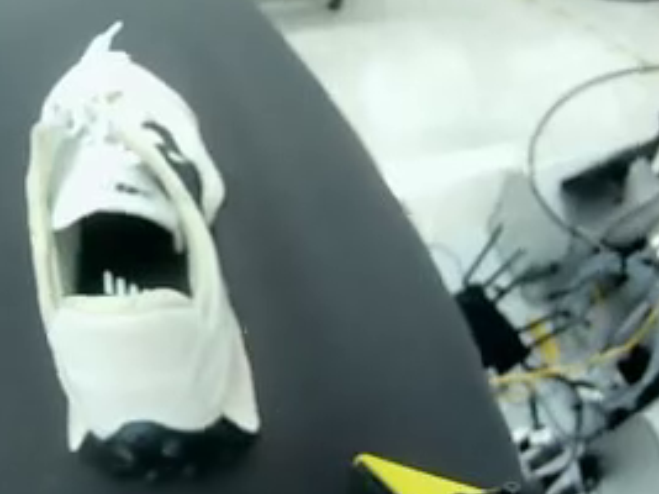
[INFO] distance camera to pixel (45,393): 0.24 meters.
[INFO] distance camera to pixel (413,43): 1.96 meters.
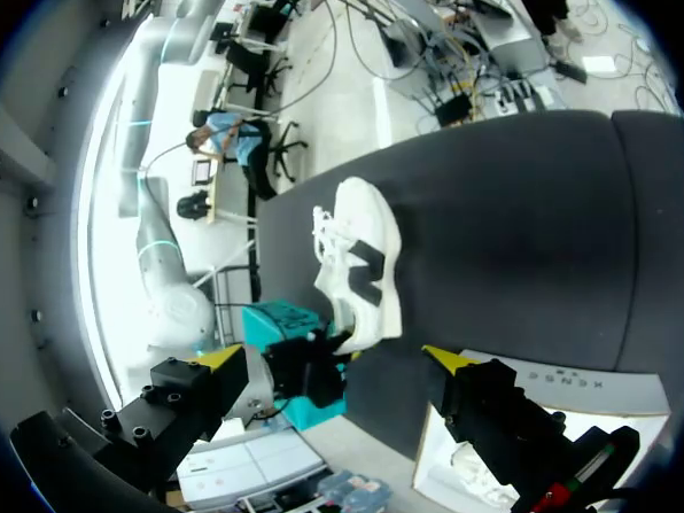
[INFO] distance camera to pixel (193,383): 0.06 meters.
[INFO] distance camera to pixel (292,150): 2.38 meters.
